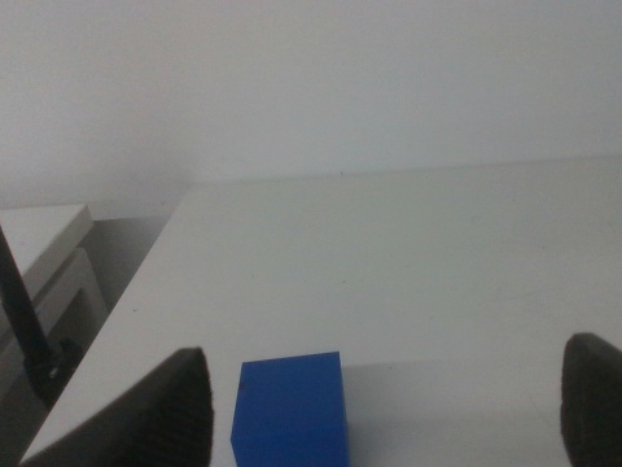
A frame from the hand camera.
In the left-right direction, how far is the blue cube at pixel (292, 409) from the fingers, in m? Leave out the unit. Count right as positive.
-0.041
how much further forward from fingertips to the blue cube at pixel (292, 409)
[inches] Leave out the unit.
5.1
